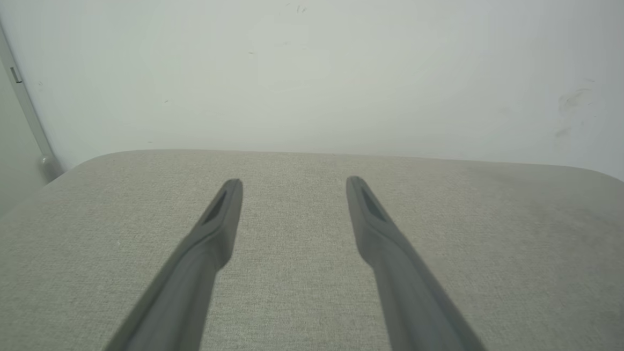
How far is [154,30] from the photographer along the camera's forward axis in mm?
547

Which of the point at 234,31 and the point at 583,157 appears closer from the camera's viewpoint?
the point at 234,31

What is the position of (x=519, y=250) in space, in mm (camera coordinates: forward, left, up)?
(304, -240, -87)

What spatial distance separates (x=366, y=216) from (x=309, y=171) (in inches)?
14.03

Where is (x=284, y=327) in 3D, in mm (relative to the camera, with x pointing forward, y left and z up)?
(218, 23, -125)

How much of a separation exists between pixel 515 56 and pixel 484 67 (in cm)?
7.9

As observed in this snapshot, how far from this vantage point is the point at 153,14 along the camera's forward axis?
0.532 metres

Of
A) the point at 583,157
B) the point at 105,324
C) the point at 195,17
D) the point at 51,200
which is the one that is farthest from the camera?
the point at 583,157

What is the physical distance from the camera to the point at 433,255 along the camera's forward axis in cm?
28.9

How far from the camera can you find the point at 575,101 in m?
0.677

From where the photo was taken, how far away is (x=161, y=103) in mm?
632

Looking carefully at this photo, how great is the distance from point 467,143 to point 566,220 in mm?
403

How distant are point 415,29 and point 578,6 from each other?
38.8 centimetres

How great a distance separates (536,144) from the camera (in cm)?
73.9

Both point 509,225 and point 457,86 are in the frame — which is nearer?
point 509,225

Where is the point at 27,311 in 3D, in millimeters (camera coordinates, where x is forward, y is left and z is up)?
(207, 243, -117)

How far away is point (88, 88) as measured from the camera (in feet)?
1.978

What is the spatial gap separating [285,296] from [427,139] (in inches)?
24.28

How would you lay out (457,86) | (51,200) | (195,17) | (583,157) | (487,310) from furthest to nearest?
1. (583,157)
2. (457,86)
3. (195,17)
4. (51,200)
5. (487,310)

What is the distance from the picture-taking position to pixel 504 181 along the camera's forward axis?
452mm

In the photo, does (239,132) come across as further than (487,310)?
Yes

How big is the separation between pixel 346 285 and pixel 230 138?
21.20 inches

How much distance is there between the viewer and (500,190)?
41.8 cm
